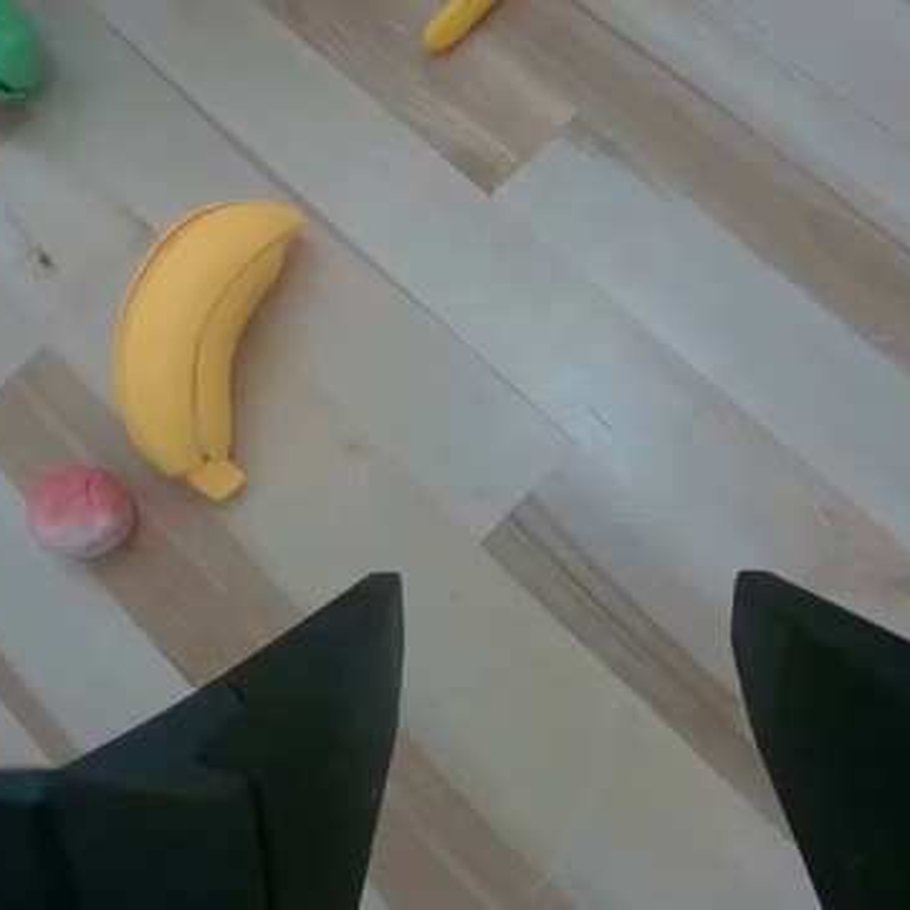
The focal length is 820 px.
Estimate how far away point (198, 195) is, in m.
0.285
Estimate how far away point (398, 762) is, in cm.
23.7
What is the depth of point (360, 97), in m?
0.291
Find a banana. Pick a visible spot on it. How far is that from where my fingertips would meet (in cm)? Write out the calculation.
Where the fingertips would meet: pixel (572, 601), depth ~ 10.9 cm
Banana: pixel (213, 264), depth ~ 24.6 cm
Forward = object depth - fingertip depth = 24.6 - 10.9 = 13.7 cm
Right of the fingertips ~ -9.4 cm
Down from the fingertips ~ -7.8 cm
Distance = sqrt(forward**2 + right**2 + down**2) = sqrt(13.7**2 + (-9.4)**2 + (-7.8)**2) = 18.4 cm
